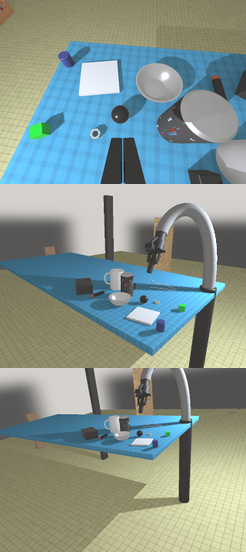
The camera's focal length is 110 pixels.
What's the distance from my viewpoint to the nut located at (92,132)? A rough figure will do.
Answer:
The depth at the nut located at (92,132) is 23 centimeters.
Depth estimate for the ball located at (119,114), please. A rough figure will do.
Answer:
From where the picture was taken, the ball located at (119,114) is about 21 centimeters away.
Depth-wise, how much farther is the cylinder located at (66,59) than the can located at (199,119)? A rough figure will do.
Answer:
Along the viewing axis, the cylinder located at (66,59) lies beyond the can located at (199,119) by 16 centimeters.
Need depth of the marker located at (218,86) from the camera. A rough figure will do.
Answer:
The distance between the lens and the marker located at (218,86) is 26 centimeters.
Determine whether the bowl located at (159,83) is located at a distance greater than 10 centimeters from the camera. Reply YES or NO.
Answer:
YES
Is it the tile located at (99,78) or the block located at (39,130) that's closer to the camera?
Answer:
Between the block located at (39,130) and the tile located at (99,78), the nearer to the camera turns out to be the block.
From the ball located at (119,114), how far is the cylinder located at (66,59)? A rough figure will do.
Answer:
A string stretched from the ball located at (119,114) to the cylinder located at (66,59) would measure 21 centimeters.
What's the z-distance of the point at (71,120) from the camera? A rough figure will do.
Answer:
The depth of the point at (71,120) is 25 centimeters.
